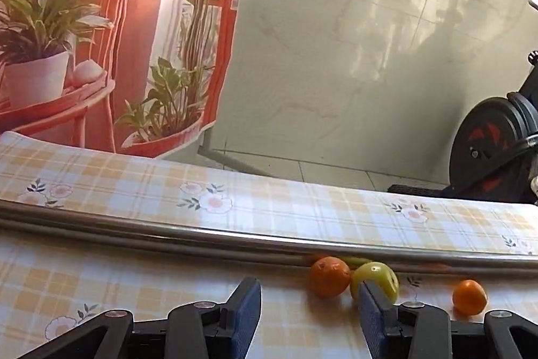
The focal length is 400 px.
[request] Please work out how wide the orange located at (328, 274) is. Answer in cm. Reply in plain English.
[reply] For the orange located at (328, 274), the width is 3.8 cm.
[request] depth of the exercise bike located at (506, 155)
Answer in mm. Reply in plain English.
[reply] The distance from the camera to the exercise bike located at (506, 155) is 1208 mm.
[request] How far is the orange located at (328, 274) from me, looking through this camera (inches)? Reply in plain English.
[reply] The orange located at (328, 274) is at a depth of 14.0 in.
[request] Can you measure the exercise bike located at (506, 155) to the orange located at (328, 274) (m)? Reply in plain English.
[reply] The orange located at (328, 274) lies at a distance from the exercise bike located at (506, 155) of about 1.084 m.
